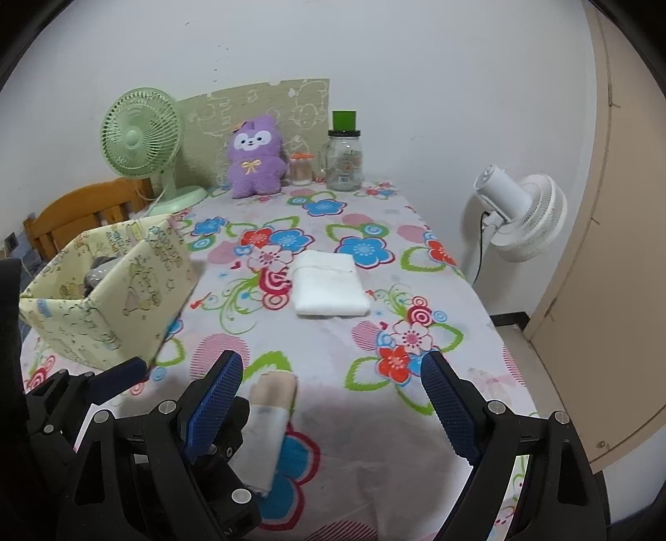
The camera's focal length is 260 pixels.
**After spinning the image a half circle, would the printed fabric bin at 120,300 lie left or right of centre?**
Right

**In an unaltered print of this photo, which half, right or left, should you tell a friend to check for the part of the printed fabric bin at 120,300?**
Left

